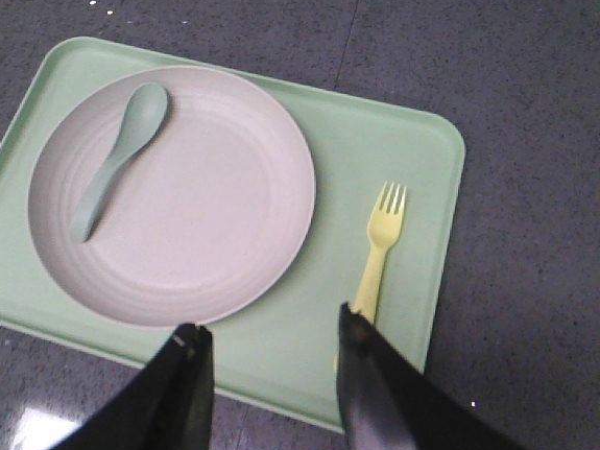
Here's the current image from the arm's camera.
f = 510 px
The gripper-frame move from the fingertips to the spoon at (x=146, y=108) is 4.1 inches to the left, 0.1 inches up and 13.5 inches forward.
